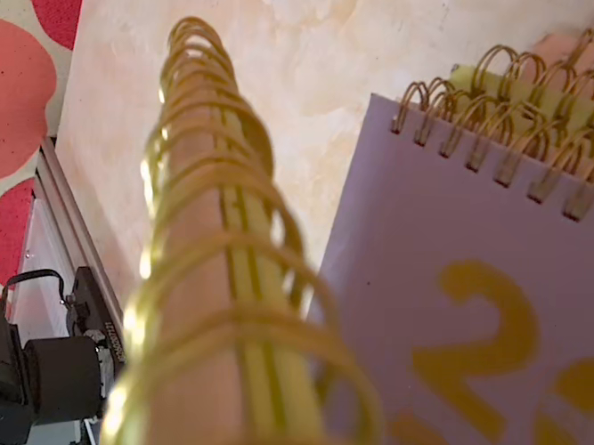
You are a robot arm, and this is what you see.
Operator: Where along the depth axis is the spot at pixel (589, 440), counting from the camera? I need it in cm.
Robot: Roughly 14.2cm from the viewpoint.
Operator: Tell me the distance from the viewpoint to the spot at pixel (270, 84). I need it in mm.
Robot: Maybe 306mm.
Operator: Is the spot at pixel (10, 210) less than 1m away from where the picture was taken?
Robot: yes
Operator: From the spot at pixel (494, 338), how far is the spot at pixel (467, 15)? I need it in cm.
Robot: ~11.3cm
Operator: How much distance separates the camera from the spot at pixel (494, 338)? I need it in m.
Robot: It's about 0.157m away.
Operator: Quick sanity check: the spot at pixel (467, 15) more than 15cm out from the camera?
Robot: yes
